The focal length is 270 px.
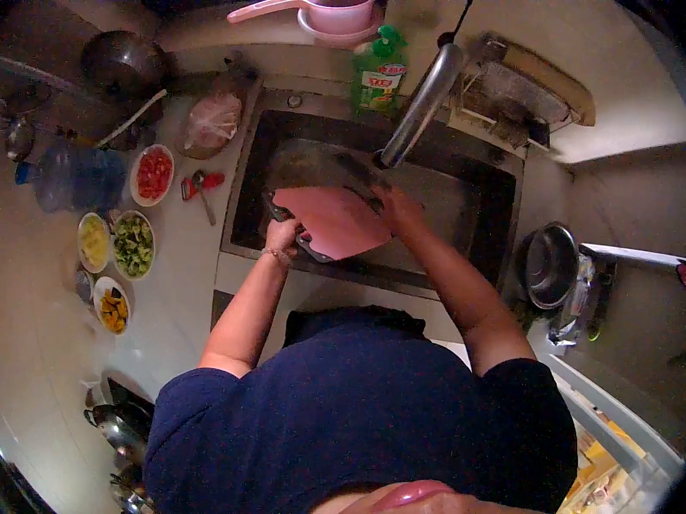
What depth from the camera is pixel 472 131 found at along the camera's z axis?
0.474 metres

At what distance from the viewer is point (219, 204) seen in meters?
0.596

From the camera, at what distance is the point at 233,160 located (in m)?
0.585

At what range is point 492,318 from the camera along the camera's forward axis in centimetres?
30.3

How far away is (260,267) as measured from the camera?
416 mm

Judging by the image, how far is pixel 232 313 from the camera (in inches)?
14.85

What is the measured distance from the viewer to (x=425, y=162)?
2.124ft

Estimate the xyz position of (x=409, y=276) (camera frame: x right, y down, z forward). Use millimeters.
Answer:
(163, 47, 636)

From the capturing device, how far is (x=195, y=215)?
598 millimetres

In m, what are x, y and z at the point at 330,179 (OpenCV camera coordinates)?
(-0.036, -0.226, 0.753)

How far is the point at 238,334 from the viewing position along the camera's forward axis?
14.15 inches

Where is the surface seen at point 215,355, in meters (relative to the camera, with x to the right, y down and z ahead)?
(-0.184, 0.143, 0.335)

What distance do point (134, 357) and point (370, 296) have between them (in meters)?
0.774
